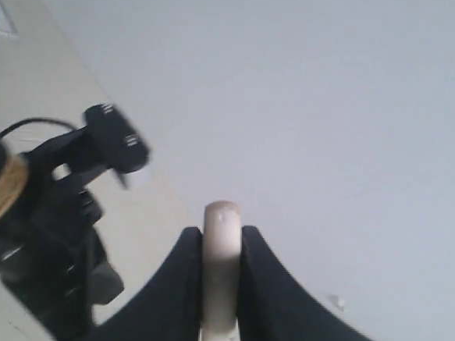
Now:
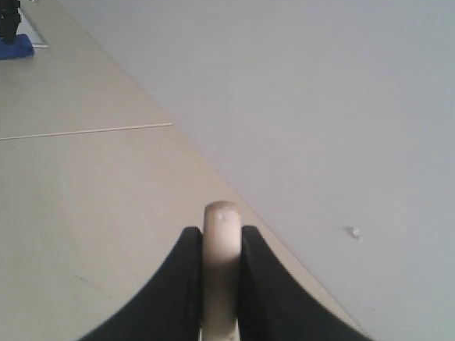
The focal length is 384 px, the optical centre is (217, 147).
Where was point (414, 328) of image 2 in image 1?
out of view
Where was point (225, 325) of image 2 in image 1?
moved
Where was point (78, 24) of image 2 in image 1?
[53, 23]
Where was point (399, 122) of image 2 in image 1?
[415, 193]
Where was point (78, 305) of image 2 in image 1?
out of view
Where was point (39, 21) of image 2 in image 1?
[11, 10]
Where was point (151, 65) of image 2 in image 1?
[131, 81]
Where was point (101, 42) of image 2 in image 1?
[77, 47]
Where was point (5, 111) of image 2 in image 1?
out of view
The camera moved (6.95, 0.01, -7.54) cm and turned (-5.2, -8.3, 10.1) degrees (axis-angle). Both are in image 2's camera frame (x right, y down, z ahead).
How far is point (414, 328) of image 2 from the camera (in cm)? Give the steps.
Same point in image 1: out of view, so can't triangulate
Estimated depth ≈ 53.2 cm
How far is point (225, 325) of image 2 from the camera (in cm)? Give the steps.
Same point in image 1: it moved, so can't triangulate
Estimated depth ≈ 9.9 cm
